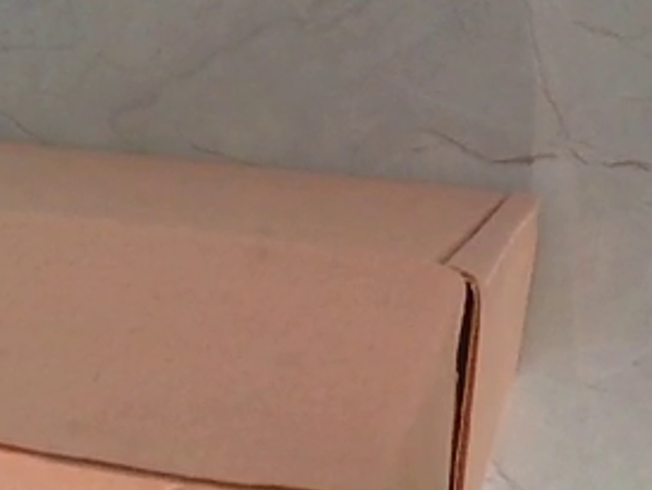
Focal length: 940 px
Question: Does the paper box at pixel [65, 323] or the spot at [146, 27] sit farther from the camera?
Answer: the spot at [146, 27]

Question: Does the spot at [80, 402] or the spot at [154, 149] sit farther from the camera?
Answer: the spot at [154, 149]

Question: Does the spot at [507, 3] or the spot at [53, 132] sit farther from the camera?
Answer: the spot at [53, 132]

Question: What depth would a depth sensor at the camera report for the spot at [130, 58]? Answer in cm.
Answer: 22.1 centimetres

